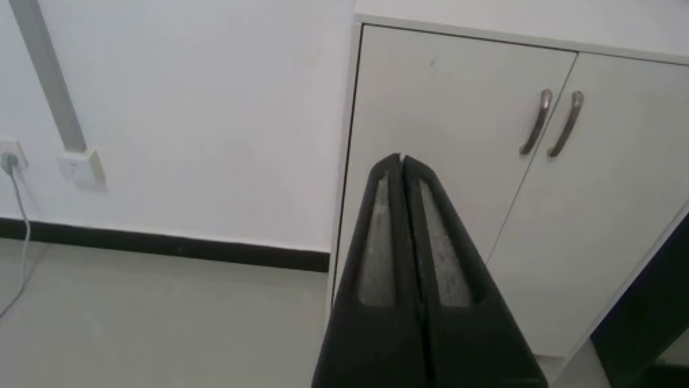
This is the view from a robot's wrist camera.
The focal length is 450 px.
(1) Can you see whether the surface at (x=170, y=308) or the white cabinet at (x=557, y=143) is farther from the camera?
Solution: The surface at (x=170, y=308)
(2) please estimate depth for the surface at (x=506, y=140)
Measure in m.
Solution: Roughly 0.509m
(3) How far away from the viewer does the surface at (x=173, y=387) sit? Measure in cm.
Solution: Roughly 84.1cm
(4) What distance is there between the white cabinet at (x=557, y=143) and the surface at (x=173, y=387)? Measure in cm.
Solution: Roughly 77.8cm
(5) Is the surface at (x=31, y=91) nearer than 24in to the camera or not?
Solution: No
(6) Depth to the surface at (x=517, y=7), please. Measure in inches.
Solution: Roughly 19.5in
